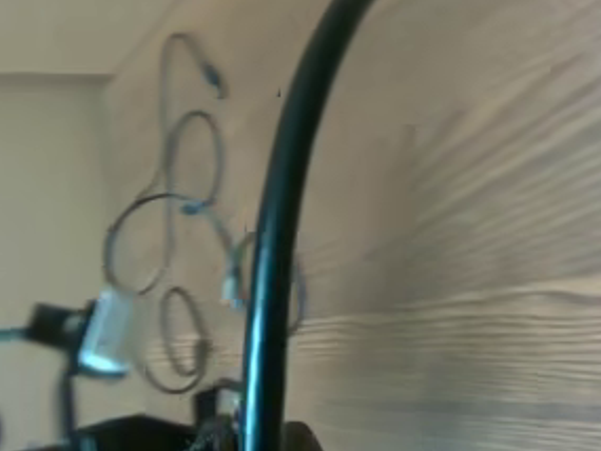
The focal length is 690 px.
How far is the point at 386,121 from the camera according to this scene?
0.505 m

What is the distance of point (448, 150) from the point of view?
1.509 feet

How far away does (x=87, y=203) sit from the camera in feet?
3.218

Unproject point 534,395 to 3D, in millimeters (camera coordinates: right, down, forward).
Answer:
(143, 104, 429)

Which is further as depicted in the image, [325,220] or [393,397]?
[325,220]

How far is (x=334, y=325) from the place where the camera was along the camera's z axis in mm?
592

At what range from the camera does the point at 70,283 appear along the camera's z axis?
0.948 meters

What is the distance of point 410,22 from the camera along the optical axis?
0.474 meters

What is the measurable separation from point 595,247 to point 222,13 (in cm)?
45.1

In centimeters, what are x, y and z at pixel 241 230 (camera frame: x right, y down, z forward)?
(-6.2, 0.5, 70.7)

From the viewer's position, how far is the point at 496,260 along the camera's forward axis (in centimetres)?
44.0

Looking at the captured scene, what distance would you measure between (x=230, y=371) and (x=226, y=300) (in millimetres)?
81

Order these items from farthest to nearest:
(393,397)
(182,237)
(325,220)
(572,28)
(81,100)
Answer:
(81,100) → (182,237) → (325,220) → (393,397) → (572,28)

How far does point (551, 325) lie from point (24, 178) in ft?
2.493

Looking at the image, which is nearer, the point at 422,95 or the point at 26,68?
the point at 422,95

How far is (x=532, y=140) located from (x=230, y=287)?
41.1 cm

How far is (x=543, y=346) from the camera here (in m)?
0.418

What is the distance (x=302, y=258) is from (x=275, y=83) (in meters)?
0.161

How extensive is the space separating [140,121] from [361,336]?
48.2cm

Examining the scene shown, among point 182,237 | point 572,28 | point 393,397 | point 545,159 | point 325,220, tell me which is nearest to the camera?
point 572,28

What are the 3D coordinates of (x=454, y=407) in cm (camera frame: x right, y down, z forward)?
(10.7, 12.7, 48.7)

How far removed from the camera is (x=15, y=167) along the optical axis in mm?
934

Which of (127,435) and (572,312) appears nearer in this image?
(127,435)
